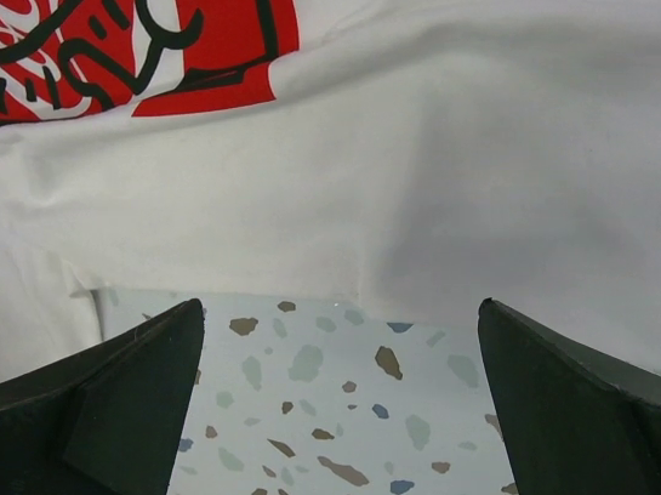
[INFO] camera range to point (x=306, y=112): 20.9 cm.
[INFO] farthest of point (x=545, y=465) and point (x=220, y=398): Point (x=220, y=398).
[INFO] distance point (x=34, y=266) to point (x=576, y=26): 32.1 cm.
